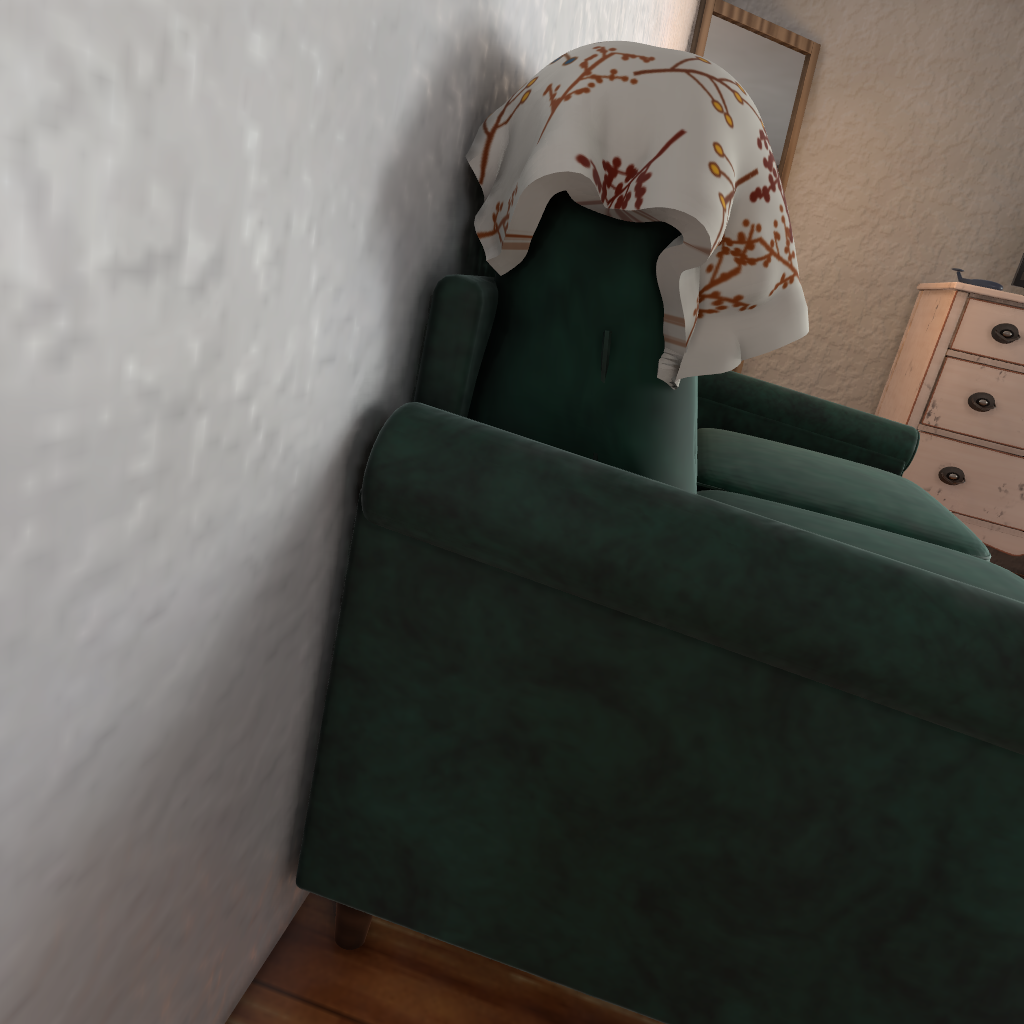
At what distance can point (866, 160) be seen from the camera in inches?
113.22

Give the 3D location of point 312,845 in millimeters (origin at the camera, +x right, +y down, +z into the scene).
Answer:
(-207, 346, 828)

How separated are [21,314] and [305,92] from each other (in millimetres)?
242

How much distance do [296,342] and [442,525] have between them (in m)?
0.206

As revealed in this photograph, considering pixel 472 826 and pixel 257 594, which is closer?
pixel 257 594

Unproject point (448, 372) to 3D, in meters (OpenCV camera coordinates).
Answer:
(-0.061, -0.134, 0.769)

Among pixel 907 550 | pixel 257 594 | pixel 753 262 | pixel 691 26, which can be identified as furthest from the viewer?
pixel 691 26

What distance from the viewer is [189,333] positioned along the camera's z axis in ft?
1.401

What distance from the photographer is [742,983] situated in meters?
0.756

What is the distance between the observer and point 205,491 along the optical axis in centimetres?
48.6

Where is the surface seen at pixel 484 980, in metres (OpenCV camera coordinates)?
(-0.031, 0.529, 0.902)

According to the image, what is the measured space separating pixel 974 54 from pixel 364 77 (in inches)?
119.42

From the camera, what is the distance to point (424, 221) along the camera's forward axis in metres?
0.723

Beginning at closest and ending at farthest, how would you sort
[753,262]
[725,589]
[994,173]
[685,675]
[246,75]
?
1. [246,75]
2. [725,589]
3. [685,675]
4. [753,262]
5. [994,173]

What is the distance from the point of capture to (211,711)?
0.575 metres

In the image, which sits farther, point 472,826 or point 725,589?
point 472,826

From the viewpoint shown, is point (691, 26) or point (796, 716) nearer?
point (796, 716)

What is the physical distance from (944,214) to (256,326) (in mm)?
3078

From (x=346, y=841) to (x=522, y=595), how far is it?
1.110 ft

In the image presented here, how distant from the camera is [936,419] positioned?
8.498 ft

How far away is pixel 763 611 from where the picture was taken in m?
0.637

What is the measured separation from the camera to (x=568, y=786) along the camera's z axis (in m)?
0.742

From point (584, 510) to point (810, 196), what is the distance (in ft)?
9.086
